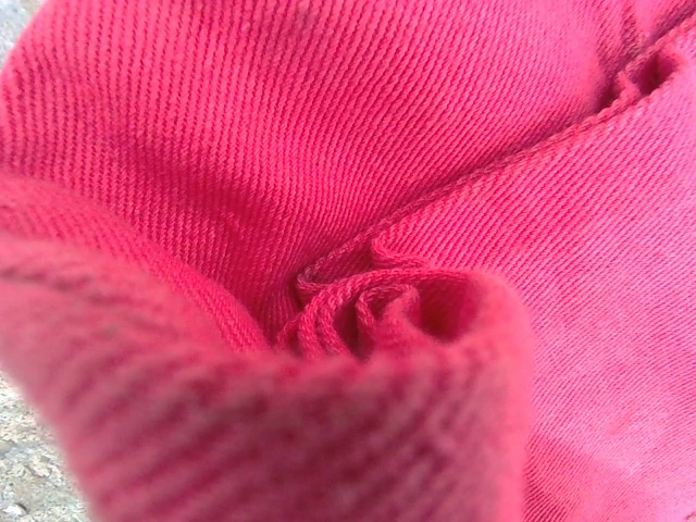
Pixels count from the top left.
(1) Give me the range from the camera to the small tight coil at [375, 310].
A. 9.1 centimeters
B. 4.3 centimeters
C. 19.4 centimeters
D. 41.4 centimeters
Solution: A.
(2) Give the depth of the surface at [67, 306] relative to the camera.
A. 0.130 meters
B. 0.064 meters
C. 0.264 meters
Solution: B.
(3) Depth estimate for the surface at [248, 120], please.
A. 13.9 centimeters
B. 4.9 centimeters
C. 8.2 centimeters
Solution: C.
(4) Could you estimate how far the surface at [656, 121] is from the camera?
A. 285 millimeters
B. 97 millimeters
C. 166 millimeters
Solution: B.
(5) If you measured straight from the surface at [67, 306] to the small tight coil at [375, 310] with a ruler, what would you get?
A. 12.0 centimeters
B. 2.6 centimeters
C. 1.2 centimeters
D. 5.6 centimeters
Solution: D.
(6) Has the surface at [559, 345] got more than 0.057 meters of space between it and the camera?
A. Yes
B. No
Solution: A.
